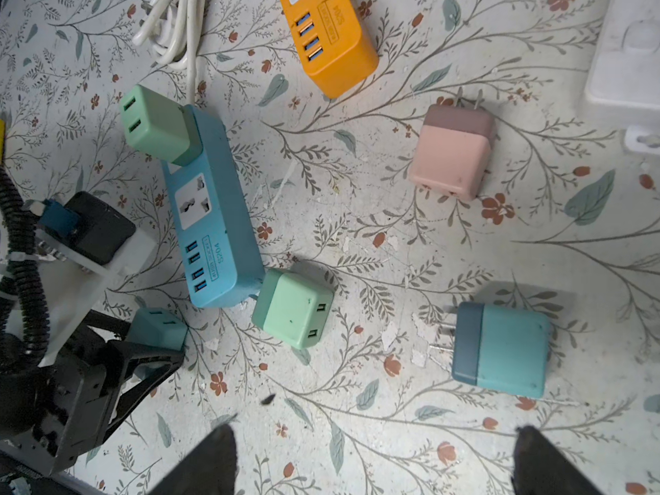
- If the orange power strip @ x=337, y=52 were pushed straight toward the green plug @ x=156, y=120, which way would it move from the camera's view, left or right?
A) left
B) right
- A
- Taking the top-left corner as the origin, which would have the minimum y pixel coordinate, the teal plug @ x=500, y=337 or the blue power strip @ x=221, y=254?
A) the teal plug
B) the blue power strip
- B
- If the green plug @ x=156, y=120 is tapped gently on its left side as the camera sees it, so it shifts a bit, are the teal plug @ x=500, y=337 and the green plug @ x=156, y=120 further apart or closer together afterwards?
A) further apart
B) closer together
- B
- To move the view from the blue power strip @ x=221, y=254 over to the teal plug @ x=500, y=337, should the frame pan left or right?
A) right
B) left
- A
- To centre the blue power strip @ x=221, y=254 in the frame, would a left or right pan of the camera help?
A) right
B) left
- B
